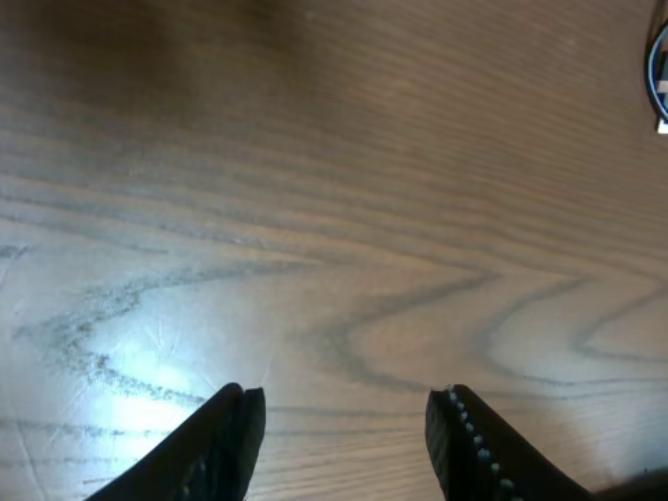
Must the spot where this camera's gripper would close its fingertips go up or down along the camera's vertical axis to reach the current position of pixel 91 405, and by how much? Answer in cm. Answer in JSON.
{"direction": "down", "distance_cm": 2.6}

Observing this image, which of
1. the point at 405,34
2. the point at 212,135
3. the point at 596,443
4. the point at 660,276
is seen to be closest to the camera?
the point at 212,135

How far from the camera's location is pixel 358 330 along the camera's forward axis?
0.724 feet

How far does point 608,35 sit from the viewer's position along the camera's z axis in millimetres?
237

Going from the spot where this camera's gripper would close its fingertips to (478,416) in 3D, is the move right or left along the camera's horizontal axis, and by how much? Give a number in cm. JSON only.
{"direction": "right", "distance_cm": 2.3}

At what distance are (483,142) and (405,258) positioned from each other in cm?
6.9

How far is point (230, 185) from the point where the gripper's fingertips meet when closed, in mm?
108

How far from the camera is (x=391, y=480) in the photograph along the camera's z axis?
0.861 ft

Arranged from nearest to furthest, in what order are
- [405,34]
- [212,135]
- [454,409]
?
[454,409]
[212,135]
[405,34]

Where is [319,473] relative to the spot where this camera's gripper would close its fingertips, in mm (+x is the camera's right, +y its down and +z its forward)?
(-9, 84, 142)

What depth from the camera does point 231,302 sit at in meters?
0.189

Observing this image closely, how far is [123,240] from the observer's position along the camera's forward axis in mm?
164

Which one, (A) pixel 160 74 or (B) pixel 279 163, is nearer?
(A) pixel 160 74

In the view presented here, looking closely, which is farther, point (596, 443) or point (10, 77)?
point (596, 443)

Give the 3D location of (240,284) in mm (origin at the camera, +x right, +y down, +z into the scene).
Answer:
(-39, 14, 188)

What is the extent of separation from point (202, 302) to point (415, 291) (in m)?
0.105

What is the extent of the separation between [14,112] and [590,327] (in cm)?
33.6

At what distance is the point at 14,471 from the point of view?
171mm

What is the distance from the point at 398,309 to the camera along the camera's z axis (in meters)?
0.228

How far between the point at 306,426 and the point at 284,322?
0.198ft

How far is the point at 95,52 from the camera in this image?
0.476ft

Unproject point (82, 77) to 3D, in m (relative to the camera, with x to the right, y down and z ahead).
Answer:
(-0.080, -0.055, 0.146)

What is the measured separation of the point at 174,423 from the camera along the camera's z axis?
0.635 ft

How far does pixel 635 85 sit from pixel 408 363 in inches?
8.22

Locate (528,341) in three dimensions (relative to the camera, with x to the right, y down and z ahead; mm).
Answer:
(122, 58, 281)

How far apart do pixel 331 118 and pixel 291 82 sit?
0.071 feet

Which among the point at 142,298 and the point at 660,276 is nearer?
the point at 142,298
